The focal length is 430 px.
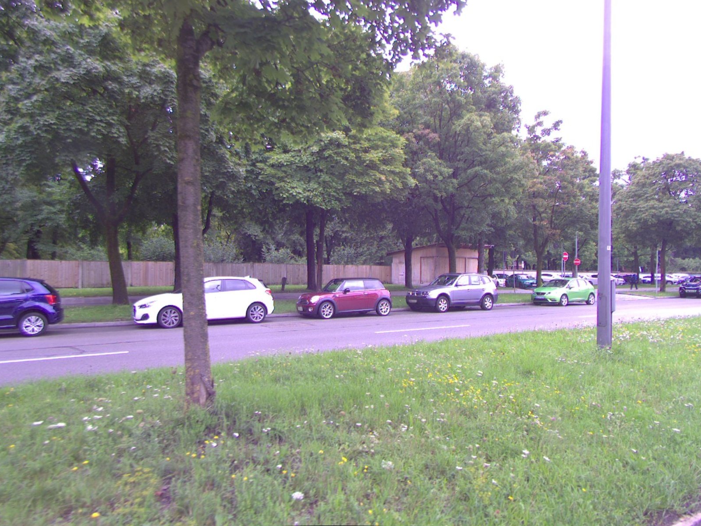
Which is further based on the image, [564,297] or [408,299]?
[564,297]

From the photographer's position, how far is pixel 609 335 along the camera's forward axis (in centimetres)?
717

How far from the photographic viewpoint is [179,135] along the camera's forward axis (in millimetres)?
3309

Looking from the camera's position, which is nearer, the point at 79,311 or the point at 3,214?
the point at 79,311

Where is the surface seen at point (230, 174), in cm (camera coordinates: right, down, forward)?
(-383, -271, 1368)

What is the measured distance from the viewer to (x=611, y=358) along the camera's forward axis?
6061mm

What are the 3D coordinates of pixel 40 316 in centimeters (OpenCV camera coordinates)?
(-779, 128, 1056)

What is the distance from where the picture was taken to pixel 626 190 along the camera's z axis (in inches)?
1434

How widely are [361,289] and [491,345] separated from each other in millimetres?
8887

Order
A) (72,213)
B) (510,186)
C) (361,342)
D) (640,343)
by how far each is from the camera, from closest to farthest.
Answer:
(640,343)
(361,342)
(72,213)
(510,186)

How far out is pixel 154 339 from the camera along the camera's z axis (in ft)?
30.5

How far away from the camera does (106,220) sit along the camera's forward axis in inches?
583

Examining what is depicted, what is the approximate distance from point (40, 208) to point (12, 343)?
25.2 meters

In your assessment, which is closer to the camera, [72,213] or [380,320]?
[380,320]

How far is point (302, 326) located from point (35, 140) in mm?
9224

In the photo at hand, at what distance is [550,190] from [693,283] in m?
14.5

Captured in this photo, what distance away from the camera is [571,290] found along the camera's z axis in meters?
23.4

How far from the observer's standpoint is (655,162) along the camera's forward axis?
1372 inches

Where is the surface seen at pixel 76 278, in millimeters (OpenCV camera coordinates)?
(-18681, 1045, 28832)

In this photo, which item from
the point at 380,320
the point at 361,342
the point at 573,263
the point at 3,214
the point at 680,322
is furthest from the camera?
the point at 573,263

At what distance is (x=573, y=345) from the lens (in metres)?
6.93

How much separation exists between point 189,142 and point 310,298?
12.1 m

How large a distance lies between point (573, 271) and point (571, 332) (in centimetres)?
3949
